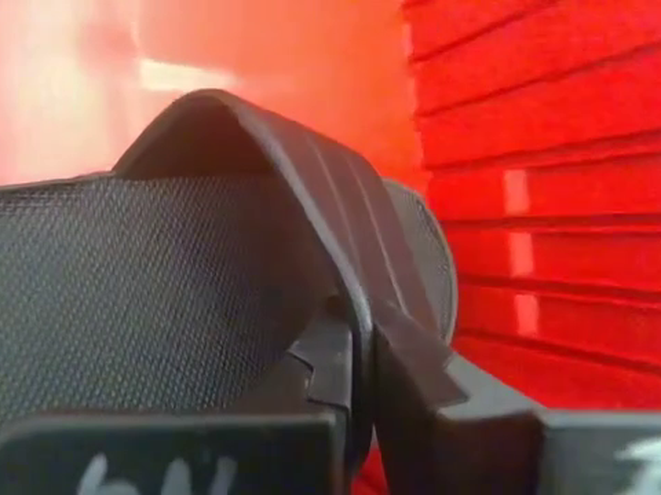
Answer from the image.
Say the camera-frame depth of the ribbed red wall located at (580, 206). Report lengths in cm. 21.1 cm
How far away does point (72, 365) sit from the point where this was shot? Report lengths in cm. 10.1 cm
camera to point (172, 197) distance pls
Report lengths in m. 0.129 m
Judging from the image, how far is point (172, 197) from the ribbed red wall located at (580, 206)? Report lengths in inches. 7.1 in
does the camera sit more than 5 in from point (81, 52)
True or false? true
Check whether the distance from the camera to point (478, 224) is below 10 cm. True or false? false
